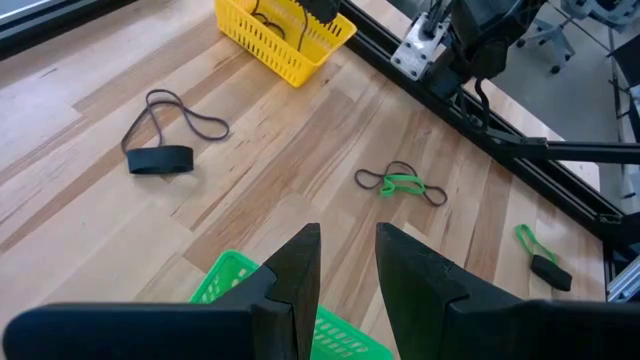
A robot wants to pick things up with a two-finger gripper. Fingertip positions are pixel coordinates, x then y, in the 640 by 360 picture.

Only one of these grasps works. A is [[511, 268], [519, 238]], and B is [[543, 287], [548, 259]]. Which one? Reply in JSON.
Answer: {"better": "B", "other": "misses"}

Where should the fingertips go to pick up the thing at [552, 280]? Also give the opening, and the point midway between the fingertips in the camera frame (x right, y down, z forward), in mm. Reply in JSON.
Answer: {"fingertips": [[544, 292], [546, 254]], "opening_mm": 59, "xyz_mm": [295, 119, 424]}

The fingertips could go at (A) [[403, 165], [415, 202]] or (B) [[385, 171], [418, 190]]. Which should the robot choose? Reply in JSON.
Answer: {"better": "A", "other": "finger_hits_object"}

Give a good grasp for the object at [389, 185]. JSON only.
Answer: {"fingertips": [[398, 170], [405, 192]]}

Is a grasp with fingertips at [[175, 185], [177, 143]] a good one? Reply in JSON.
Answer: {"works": true}

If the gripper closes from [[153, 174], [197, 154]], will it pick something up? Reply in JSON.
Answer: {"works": false, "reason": "finger_hits_object"}

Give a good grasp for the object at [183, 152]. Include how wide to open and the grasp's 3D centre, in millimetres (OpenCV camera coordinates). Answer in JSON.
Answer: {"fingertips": [[107, 165], [209, 163]], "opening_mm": 85, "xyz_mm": [-147, -17, 296]}

